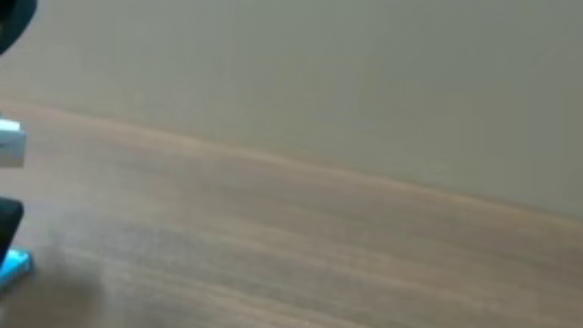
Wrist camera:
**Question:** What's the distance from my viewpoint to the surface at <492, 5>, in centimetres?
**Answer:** about 55.6 centimetres

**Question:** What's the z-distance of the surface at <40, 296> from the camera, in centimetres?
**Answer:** about 44.3 centimetres

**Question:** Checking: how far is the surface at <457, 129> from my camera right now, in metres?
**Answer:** about 0.602 metres

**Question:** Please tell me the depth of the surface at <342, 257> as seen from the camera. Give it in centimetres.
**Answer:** about 49.9 centimetres

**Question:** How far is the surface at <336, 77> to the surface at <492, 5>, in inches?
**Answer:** about 6.0 inches

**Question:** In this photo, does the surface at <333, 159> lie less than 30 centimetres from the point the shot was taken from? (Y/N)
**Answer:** N

